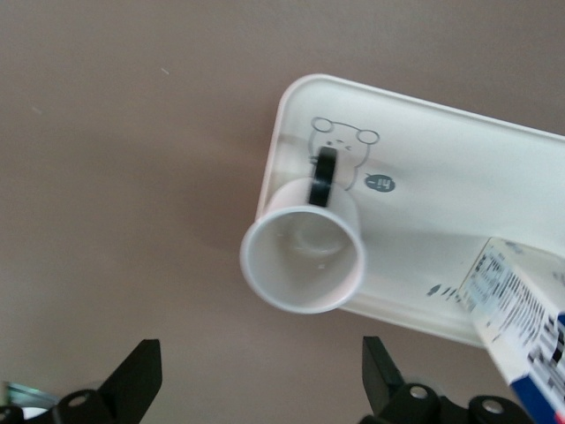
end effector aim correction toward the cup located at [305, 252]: Right: 1.2 inches and up: 0.3 inches
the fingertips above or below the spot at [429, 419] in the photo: Above
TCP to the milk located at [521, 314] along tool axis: 3.7 inches
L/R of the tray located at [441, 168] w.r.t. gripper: Right
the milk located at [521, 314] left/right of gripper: Right
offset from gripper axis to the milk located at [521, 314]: Right: 7.5 inches and down: 0.8 inches
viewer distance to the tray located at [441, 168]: 11.7 inches
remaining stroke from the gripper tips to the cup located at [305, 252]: 7.4 inches
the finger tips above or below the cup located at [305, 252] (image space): Below
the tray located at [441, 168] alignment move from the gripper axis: Right: 5.8 inches and up: 3.6 inches
